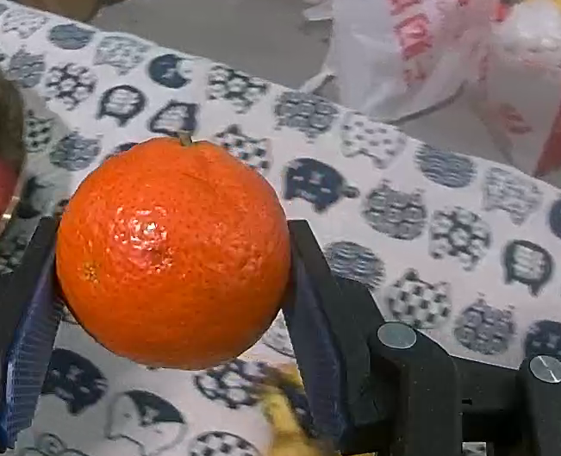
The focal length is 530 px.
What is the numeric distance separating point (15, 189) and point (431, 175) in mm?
255

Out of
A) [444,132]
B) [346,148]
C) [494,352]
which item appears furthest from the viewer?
[444,132]

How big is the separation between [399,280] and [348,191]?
0.07 meters

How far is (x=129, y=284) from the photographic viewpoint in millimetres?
89

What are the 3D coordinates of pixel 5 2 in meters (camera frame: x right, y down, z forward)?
(-0.247, -0.199, 0.402)

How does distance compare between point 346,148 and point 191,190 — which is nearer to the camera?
point 191,190

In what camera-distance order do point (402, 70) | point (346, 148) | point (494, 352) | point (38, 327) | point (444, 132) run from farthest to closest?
1. point (444, 132)
2. point (402, 70)
3. point (346, 148)
4. point (494, 352)
5. point (38, 327)

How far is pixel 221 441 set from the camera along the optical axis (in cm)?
28.4

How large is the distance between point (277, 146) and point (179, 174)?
0.839 feet

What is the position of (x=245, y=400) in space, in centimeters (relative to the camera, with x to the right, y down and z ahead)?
(-1.6, 10.0, 29.5)

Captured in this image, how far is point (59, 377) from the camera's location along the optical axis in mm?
277

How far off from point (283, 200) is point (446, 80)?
0.54 meters

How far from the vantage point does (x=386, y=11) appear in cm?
65.6

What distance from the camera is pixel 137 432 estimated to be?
278mm

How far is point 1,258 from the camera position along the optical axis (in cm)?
31.3

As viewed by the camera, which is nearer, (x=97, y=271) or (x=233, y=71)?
(x=97, y=271)

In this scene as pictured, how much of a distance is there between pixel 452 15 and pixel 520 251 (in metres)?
0.47

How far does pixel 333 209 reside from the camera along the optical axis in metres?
0.34

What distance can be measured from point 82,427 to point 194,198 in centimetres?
23.5

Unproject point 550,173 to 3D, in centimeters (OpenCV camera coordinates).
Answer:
(42.3, -5.9, 75.3)

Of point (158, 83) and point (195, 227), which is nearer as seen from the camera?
point (195, 227)

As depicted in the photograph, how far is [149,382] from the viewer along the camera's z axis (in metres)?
0.29

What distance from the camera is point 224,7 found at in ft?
2.95
